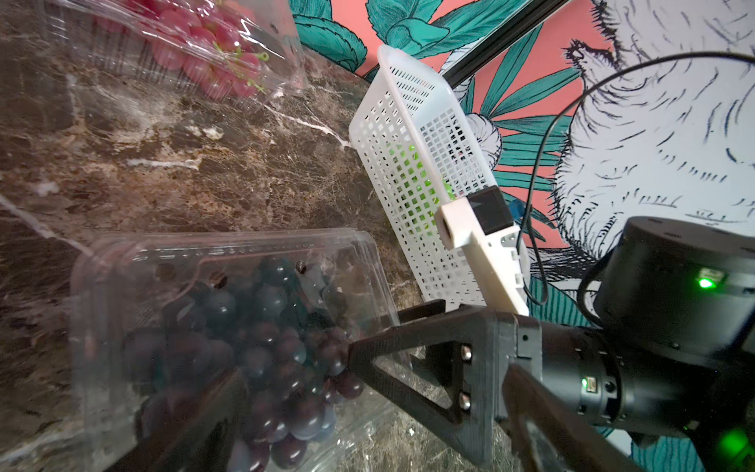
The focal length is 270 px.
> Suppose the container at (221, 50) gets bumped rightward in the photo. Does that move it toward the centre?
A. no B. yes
B
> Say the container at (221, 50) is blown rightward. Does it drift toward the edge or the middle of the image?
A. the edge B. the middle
B
